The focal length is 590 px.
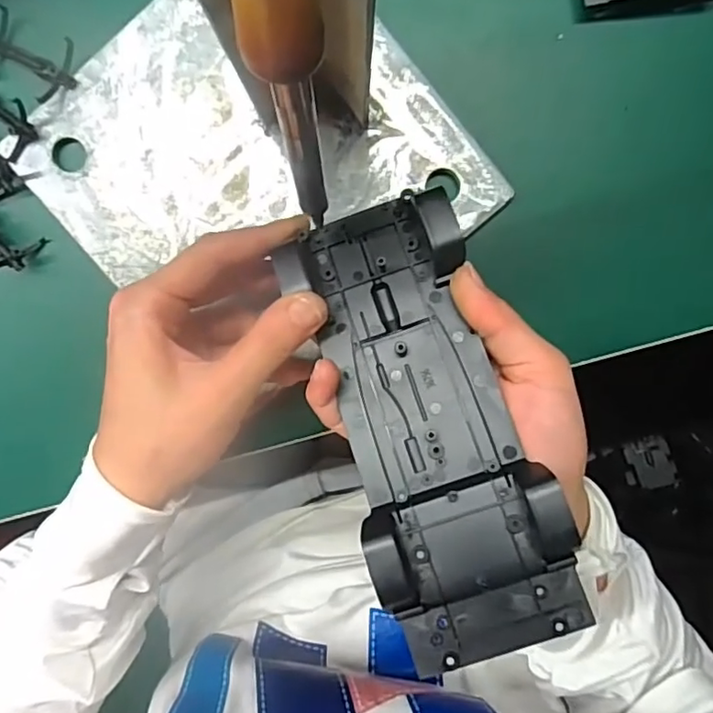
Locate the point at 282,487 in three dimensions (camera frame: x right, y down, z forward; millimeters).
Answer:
(-57, 100, 453)

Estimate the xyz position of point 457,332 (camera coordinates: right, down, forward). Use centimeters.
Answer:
(4.4, -1.1, 25.6)

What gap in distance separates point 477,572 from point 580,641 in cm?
10.1

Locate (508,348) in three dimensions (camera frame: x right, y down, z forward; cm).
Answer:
(6.4, -0.3, 25.0)

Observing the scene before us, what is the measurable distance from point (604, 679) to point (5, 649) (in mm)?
298

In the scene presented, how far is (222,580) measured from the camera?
0.439 meters

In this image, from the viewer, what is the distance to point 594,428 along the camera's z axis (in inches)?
38.50

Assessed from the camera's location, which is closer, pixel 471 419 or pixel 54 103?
pixel 471 419

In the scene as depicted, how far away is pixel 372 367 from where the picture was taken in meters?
0.258

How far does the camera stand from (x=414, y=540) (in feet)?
0.783

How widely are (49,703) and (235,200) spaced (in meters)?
0.280

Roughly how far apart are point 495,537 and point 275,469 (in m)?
0.276

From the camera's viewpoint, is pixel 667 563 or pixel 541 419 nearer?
pixel 541 419

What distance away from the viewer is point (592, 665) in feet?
0.957

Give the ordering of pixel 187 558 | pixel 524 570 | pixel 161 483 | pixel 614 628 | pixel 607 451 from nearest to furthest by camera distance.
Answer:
pixel 524 570 < pixel 161 483 < pixel 614 628 < pixel 187 558 < pixel 607 451

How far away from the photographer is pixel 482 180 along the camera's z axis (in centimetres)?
31.2

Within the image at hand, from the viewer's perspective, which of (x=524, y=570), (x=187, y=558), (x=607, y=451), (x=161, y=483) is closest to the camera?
(x=524, y=570)

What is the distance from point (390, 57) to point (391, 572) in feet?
0.820

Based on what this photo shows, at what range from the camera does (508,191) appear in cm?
31.1

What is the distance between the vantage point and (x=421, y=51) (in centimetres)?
31.0

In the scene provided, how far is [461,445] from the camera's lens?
24.7 centimetres

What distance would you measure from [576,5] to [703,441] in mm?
822

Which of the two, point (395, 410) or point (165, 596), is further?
point (165, 596)
